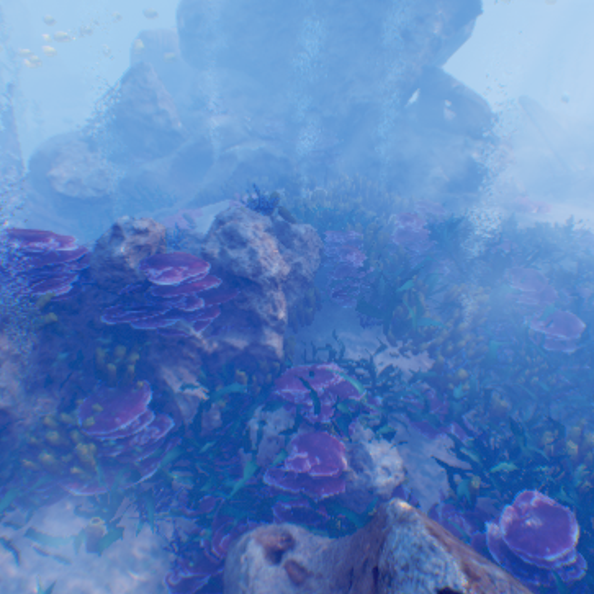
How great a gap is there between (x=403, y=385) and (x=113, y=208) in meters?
12.9

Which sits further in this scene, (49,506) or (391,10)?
(391,10)

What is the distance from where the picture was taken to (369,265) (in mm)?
10197

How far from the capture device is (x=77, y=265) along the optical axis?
24.1 feet

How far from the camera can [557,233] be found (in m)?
17.3

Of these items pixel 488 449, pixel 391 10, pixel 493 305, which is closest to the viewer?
pixel 488 449

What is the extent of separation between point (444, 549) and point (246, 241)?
523 cm

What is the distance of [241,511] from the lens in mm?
7100

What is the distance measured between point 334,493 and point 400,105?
52.8 ft

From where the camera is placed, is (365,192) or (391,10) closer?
(365,192)

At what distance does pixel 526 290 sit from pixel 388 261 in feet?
10.0

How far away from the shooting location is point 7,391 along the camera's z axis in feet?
22.9

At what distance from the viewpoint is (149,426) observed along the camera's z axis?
24.4 ft

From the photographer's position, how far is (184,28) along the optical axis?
74.2 ft

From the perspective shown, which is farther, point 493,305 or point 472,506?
point 493,305

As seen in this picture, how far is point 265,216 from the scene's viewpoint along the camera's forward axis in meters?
9.04

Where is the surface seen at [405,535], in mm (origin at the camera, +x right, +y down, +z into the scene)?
(918, 1978, 4463)

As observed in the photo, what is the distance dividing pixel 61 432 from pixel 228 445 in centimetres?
222

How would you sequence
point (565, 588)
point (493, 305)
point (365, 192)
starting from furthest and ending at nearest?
point (365, 192), point (493, 305), point (565, 588)

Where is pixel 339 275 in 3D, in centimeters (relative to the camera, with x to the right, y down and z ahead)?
(82, -42, 971)

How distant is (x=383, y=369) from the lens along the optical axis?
914 cm

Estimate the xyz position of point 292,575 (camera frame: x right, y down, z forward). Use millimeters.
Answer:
(-26, 2822, 5585)

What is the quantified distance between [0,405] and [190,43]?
20.3 meters
